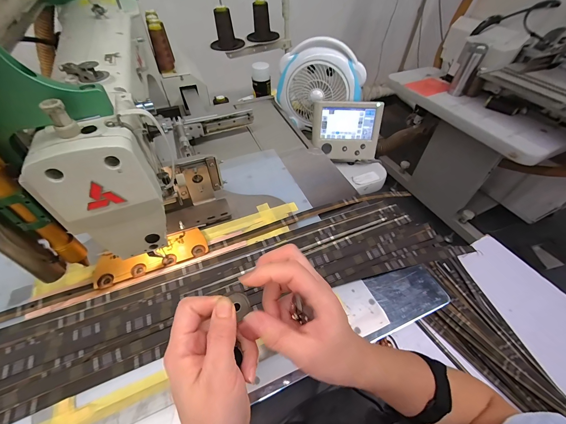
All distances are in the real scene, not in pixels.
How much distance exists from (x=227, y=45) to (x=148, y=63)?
1.005ft

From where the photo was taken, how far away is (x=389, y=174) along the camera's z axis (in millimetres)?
1741

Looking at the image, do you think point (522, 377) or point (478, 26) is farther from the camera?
point (478, 26)

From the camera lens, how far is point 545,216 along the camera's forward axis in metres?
1.561

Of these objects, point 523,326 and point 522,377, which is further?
point 523,326

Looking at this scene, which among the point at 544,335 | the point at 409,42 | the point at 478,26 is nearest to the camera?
the point at 544,335

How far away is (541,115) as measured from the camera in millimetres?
1048

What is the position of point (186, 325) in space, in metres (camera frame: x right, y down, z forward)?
(-0.075, 0.088, 0.201)

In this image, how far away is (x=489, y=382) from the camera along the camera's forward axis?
0.626 metres

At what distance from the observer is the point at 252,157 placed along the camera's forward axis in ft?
2.103

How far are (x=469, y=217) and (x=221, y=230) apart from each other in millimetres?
1439

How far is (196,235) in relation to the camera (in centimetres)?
48.1

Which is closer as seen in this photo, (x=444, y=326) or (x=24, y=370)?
(x=24, y=370)

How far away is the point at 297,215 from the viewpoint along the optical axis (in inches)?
20.26

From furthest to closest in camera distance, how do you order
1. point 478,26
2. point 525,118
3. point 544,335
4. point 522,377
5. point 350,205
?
point 478,26 > point 525,118 > point 544,335 > point 522,377 > point 350,205

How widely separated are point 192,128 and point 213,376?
58.5 centimetres

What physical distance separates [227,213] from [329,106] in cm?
44.7

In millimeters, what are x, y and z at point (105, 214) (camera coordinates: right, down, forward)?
(-199, 3, 290)

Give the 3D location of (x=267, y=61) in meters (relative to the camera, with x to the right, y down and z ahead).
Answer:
(-0.051, -0.517, 0.885)

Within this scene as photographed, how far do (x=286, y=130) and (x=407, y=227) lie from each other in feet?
1.412

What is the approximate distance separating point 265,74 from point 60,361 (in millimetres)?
885

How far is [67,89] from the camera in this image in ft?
0.818

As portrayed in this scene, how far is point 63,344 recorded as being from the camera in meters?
0.351
